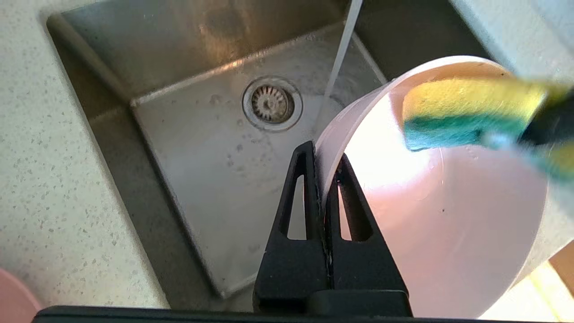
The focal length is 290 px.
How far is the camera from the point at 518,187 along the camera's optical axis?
0.14 m

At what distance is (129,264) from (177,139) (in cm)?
28.5

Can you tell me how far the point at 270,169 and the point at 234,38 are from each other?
0.22 meters

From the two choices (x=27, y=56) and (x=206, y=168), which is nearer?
(x=27, y=56)

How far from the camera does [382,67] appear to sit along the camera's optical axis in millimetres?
557

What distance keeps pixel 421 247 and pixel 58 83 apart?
1.160 ft

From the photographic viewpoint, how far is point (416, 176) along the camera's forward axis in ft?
0.55

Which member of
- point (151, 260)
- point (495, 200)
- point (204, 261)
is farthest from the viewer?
point (204, 261)

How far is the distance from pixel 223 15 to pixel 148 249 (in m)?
0.32

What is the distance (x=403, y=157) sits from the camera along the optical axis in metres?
0.16

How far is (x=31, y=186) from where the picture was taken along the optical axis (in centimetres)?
25.6

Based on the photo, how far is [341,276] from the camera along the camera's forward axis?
7.5cm

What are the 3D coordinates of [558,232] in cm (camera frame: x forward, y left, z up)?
(33.5, -30.8, -7.6)

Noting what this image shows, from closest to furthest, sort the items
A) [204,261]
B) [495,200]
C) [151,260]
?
[495,200] → [151,260] → [204,261]

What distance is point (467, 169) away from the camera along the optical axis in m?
0.16

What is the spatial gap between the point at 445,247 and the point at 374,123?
0.08 metres

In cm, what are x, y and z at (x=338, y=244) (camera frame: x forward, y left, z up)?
(8.3, -1.4, -2.2)

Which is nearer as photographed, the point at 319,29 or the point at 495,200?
the point at 495,200

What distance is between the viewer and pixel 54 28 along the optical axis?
0.32m

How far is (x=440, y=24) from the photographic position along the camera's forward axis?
1.391ft

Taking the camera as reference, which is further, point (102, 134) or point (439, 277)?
point (102, 134)

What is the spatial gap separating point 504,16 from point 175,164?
52.5cm

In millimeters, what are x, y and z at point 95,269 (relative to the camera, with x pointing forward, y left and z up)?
(247, 165, -89)
